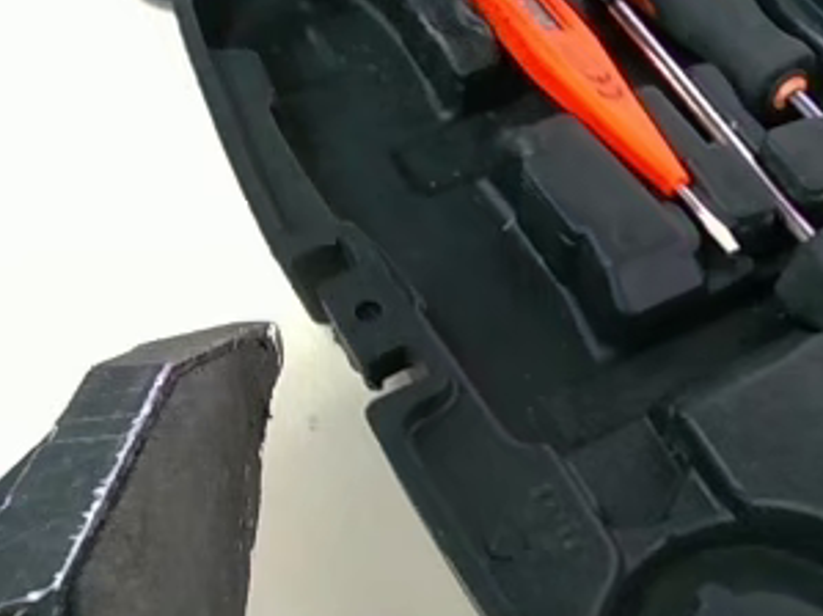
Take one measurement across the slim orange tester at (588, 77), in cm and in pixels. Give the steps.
Real size ~ 1.6 cm
Edge pixels: (556, 104), (611, 59)
Size in the image = sqrt((611 - 556)**2 + (104 - 59)**2) = 71 px
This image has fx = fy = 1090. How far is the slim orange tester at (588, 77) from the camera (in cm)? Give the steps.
Distance from the camera = focal length * real size / size in the image = 1090 * 1.6 / 71 = 24.6 cm
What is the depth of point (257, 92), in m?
0.24
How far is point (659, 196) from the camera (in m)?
0.23
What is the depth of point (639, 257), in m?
0.21
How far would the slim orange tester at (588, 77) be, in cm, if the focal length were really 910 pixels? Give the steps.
Distance from the camera = focal length * real size / size in the image = 910 * 1.6 / 71 = 20.5 cm
